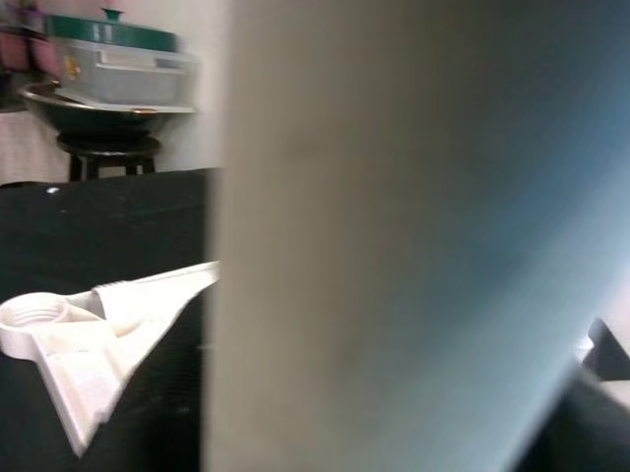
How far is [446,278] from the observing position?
0.051 meters

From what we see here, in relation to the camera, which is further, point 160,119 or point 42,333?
point 160,119

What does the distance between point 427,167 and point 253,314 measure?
0.105ft

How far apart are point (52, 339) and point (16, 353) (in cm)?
2.8

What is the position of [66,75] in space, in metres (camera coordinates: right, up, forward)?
(-0.506, 0.331, 0.811)

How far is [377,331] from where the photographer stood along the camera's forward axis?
0.055 metres

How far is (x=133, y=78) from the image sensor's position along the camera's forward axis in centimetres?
82.0

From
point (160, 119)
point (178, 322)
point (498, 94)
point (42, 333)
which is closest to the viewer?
point (498, 94)

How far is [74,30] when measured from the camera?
778mm

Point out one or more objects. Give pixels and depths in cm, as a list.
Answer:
- threaded corner socket [34, 313]: 32.0 cm

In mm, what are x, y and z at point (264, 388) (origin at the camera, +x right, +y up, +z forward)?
(-8, -23, 62)

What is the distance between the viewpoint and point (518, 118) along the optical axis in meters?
0.043

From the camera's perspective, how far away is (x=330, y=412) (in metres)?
0.061

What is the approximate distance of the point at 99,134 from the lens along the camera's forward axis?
2.699 feet

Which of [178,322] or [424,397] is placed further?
[178,322]

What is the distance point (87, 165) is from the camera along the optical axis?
812 millimetres

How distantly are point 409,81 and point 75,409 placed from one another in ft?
1.048

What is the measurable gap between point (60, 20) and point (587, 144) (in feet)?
3.288
